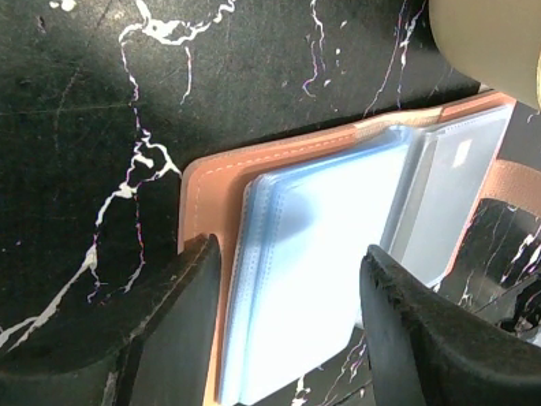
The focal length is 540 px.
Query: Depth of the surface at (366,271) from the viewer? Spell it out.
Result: one hundred twenty-nine millimetres
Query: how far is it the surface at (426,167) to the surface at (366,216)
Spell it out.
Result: thirty millimetres
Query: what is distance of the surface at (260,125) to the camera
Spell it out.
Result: one hundred forty-three millimetres
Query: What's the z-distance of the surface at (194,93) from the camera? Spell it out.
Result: one hundred twenty-four millimetres
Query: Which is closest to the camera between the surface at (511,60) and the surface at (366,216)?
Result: the surface at (511,60)
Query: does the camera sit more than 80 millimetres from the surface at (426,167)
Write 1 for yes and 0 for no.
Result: 1
